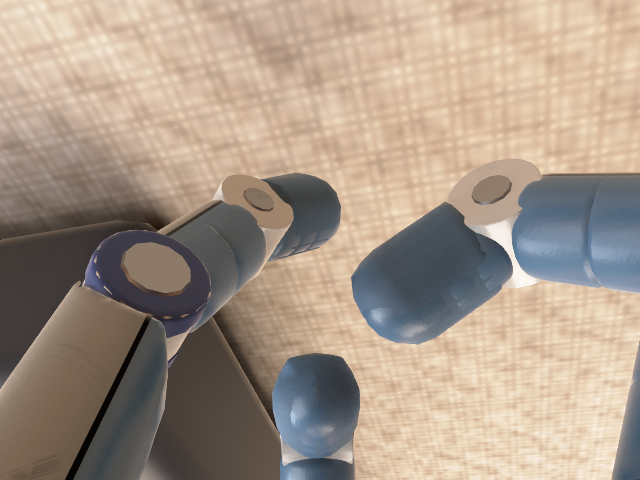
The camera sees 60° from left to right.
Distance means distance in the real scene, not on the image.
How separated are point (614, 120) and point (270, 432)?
173 millimetres

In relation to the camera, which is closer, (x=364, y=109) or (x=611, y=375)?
(x=364, y=109)

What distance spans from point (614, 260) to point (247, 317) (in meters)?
0.151

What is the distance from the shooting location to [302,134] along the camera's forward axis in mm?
155

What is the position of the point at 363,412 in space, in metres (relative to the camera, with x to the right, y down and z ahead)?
(0.019, 0.077, 0.249)

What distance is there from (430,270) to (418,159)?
0.246ft

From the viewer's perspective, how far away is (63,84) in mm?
149

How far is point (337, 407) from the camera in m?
0.108

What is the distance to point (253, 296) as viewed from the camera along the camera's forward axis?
7.94 inches

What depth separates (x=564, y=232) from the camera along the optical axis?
3.19 inches

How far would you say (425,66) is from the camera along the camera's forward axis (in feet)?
0.460

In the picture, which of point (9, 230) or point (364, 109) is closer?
point (364, 109)

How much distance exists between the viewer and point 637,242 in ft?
0.243

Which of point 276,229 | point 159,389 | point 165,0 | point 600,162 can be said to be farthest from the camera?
point 600,162

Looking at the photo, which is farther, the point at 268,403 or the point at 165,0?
the point at 268,403

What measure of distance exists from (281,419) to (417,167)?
83 mm

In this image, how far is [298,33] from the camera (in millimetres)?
136

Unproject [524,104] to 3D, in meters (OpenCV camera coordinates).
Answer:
(0.053, -0.035, 0.146)

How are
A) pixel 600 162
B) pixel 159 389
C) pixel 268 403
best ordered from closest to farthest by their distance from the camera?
pixel 159 389, pixel 600 162, pixel 268 403

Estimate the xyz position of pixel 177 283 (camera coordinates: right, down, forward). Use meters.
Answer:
(-0.021, 0.006, 0.082)

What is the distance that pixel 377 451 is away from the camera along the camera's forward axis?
27.2cm

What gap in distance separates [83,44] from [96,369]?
0.345ft

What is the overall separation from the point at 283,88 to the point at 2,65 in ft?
0.243
